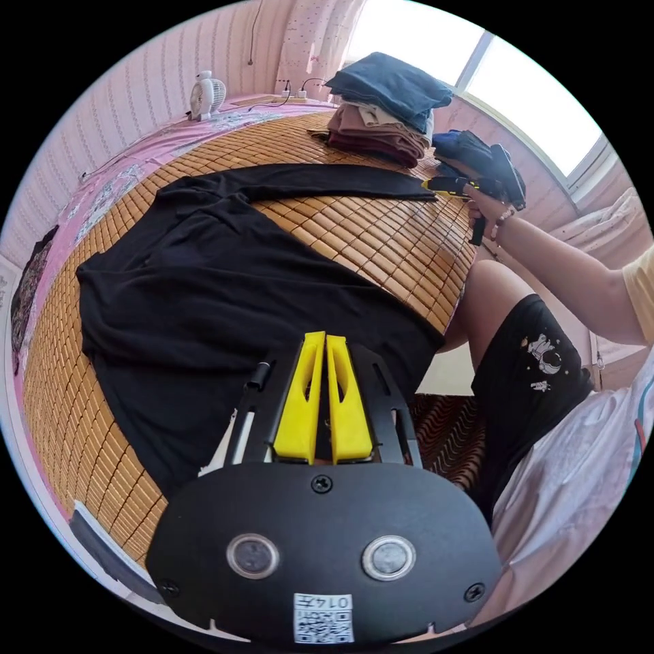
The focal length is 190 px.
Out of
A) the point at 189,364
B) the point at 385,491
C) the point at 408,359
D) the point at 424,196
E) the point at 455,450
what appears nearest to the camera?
the point at 385,491

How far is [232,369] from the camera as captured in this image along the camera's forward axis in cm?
16.5

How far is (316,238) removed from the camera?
23.1 cm

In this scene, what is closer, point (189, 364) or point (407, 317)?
point (189, 364)

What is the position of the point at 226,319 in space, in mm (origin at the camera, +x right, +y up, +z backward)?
(-103, 14, -176)

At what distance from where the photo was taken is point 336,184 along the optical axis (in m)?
0.265

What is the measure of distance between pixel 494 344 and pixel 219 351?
1.165 feet

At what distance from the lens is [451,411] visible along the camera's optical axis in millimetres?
309

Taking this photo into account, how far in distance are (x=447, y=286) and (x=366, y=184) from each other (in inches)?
8.93

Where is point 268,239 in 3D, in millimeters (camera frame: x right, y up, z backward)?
(-73, 113, -209)

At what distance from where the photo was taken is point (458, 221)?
30.9 cm

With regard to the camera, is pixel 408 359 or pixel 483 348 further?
pixel 483 348

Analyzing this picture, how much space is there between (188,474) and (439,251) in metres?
0.451

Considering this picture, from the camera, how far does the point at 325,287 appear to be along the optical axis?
204 mm

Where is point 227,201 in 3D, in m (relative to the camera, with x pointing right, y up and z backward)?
(-0.148, 0.191, -0.217)

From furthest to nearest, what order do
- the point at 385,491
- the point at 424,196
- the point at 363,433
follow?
the point at 424,196
the point at 363,433
the point at 385,491

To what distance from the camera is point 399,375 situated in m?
0.190

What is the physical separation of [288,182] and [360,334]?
0.274m

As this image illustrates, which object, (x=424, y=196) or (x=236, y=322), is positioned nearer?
(x=236, y=322)

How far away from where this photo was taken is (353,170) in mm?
290

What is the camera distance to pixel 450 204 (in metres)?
0.328

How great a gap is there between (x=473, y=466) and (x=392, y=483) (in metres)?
0.287

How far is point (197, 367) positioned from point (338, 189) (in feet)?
1.041
